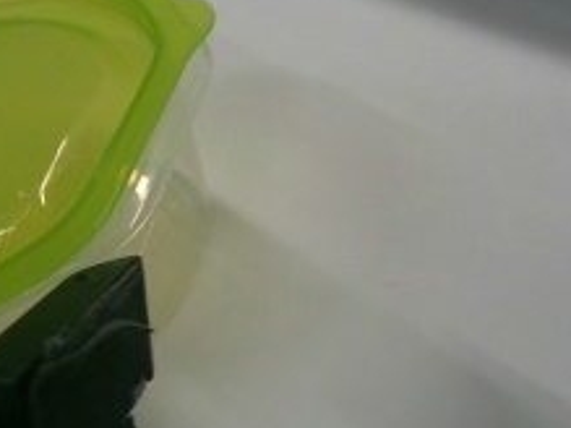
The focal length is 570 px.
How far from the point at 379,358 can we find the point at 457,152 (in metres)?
0.067

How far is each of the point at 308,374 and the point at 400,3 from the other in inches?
5.42

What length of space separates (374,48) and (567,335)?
0.377 ft

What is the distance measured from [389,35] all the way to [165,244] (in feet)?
0.342

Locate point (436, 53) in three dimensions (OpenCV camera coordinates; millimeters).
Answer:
(51, -53, 189)

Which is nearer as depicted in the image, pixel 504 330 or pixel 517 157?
pixel 504 330

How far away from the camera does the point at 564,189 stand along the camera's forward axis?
0.151 metres

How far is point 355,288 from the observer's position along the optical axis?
5.91 inches

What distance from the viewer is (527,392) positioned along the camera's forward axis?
0.125 metres

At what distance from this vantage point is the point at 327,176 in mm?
172

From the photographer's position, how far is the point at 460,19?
0.640 feet

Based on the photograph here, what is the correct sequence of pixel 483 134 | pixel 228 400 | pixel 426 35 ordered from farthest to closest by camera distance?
pixel 426 35
pixel 483 134
pixel 228 400

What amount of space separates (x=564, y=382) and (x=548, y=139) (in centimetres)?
7.2

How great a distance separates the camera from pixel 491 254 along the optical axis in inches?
5.74

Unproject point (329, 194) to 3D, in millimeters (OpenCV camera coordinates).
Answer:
(14, -6, 169)

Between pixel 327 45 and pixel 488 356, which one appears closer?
pixel 488 356

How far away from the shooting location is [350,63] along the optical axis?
0.195 metres

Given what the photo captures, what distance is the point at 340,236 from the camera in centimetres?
16.0

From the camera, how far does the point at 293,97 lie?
0.633 feet

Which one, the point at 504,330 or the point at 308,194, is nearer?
the point at 504,330

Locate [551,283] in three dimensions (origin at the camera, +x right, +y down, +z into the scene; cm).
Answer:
(6.8, 1.7, 13.8)

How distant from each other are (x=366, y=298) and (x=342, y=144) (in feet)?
0.174

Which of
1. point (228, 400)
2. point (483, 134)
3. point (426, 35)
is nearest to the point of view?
point (228, 400)
